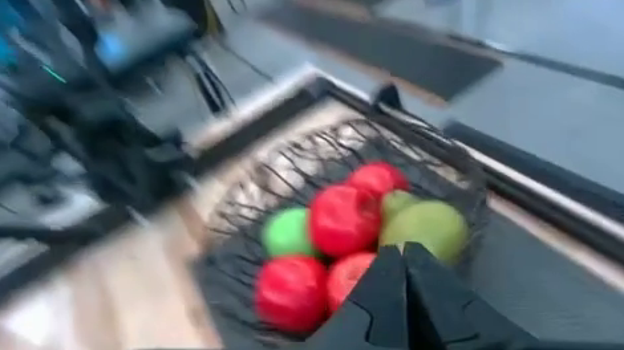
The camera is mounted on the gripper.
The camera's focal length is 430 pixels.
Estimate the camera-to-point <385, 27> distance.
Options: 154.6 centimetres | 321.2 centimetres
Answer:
321.2 centimetres
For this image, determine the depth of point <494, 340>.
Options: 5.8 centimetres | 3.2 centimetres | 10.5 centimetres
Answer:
5.8 centimetres
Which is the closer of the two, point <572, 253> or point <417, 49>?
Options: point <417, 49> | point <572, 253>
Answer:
point <572, 253>
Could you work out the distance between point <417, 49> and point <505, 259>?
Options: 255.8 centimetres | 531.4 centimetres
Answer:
255.8 centimetres
